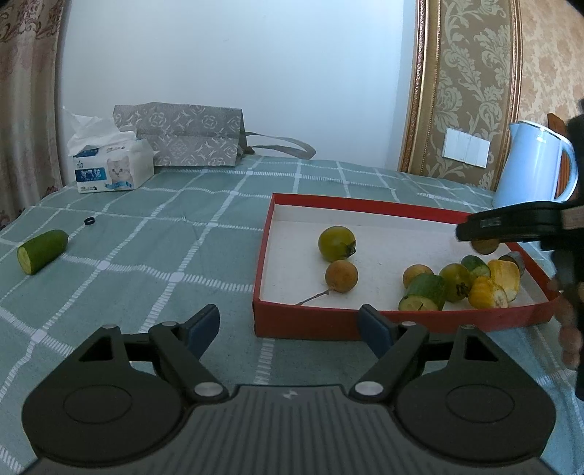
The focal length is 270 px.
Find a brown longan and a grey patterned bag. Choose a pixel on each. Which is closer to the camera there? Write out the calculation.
Brown longan: at (341, 276), depth ≈ 21.3 cm
Grey patterned bag: at (183, 135), depth ≈ 48.4 cm
Comparison: 21.3 < 48.4
Closer: brown longan
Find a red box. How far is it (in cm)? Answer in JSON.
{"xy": [316, 323], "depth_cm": 16.8}
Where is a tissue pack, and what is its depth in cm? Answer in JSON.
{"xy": [113, 168], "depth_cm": 36.9}
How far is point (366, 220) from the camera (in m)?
0.328
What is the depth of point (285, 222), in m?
0.318
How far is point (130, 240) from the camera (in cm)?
26.8
